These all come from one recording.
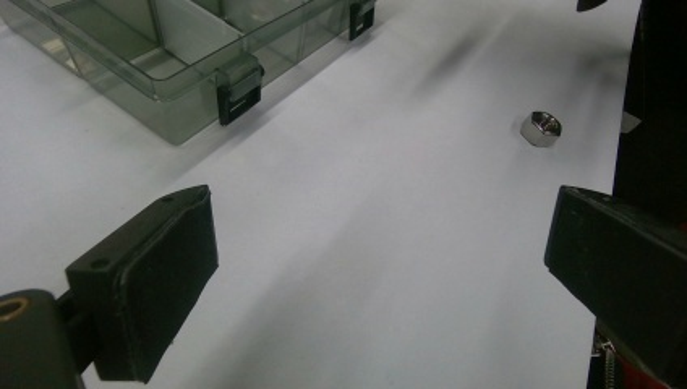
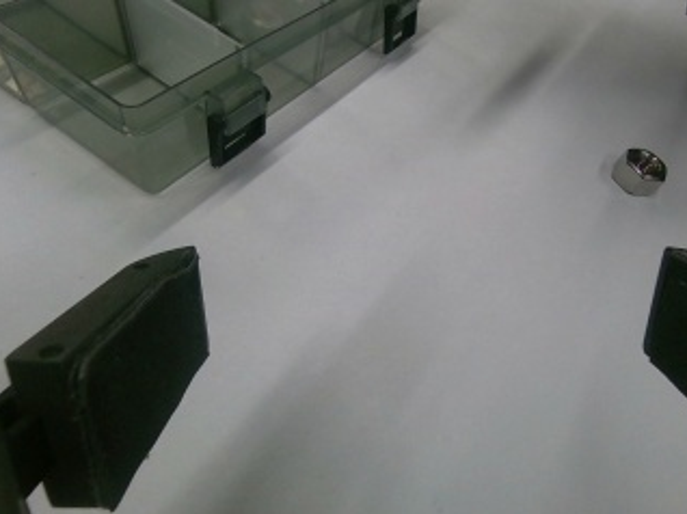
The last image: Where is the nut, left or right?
Right.
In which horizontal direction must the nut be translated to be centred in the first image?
Left.
